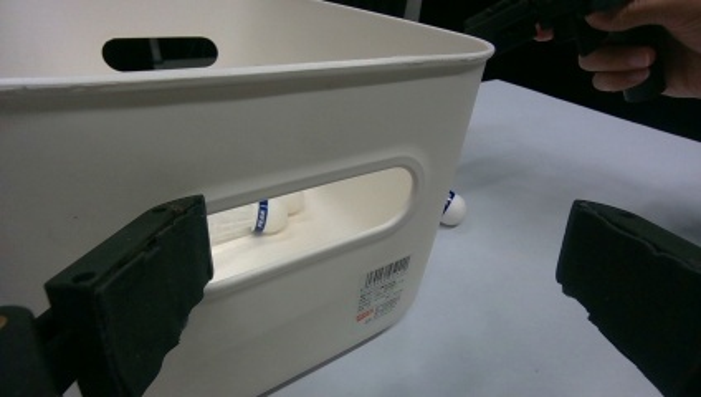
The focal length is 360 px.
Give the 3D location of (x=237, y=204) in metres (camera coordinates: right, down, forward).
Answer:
(-0.030, 0.001, 0.097)

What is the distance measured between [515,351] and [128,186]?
0.659 feet

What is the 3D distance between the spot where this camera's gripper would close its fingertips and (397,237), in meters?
0.035

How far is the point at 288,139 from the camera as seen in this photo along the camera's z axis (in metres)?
0.094

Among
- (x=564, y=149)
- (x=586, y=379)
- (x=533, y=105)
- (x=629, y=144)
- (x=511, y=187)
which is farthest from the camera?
(x=533, y=105)

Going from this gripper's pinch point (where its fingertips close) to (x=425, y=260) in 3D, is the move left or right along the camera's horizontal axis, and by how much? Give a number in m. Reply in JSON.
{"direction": "right", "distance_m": 0.027}

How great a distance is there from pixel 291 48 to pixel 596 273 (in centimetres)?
26.7

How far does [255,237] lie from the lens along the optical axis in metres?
0.250

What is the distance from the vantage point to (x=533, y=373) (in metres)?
0.184

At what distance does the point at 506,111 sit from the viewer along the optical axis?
0.556 meters

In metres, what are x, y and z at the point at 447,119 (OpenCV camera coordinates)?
(0.034, -0.028, 0.126)

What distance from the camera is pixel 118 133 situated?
0.072 meters

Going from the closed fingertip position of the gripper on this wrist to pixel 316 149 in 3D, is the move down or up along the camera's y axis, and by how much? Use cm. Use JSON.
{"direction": "up", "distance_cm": 2.0}

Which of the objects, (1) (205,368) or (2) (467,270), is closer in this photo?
(1) (205,368)

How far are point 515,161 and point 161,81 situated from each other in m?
0.401

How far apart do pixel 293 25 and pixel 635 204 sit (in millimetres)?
358

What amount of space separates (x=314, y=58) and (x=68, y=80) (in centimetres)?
21.5

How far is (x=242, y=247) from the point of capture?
24.0cm

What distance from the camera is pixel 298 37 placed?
0.273 metres

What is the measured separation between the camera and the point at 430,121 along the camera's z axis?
121 millimetres

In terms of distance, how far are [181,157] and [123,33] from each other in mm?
252

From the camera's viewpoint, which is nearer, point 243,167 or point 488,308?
point 243,167

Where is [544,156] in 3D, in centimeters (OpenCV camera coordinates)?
(23.2, -5.0, 42.2)

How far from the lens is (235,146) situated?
3.44 inches

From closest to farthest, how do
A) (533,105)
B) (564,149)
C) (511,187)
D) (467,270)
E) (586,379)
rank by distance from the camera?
(586,379), (467,270), (511,187), (564,149), (533,105)

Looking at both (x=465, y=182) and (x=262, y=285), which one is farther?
(x=465, y=182)

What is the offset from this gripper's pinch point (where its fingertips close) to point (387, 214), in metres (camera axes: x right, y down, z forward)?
(0.013, 0.003, 0.109)
